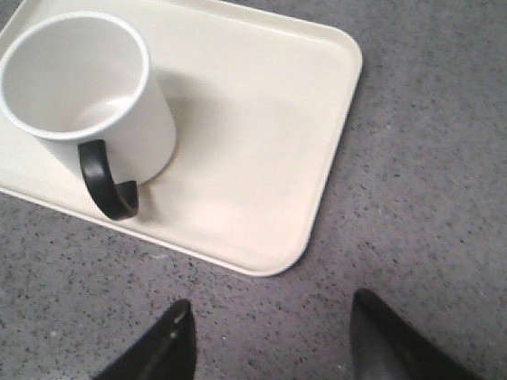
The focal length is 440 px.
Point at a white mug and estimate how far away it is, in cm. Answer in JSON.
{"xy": [77, 85], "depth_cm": 32.5}
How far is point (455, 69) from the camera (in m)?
0.37
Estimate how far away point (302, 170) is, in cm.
33.8
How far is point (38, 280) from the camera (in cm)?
31.7
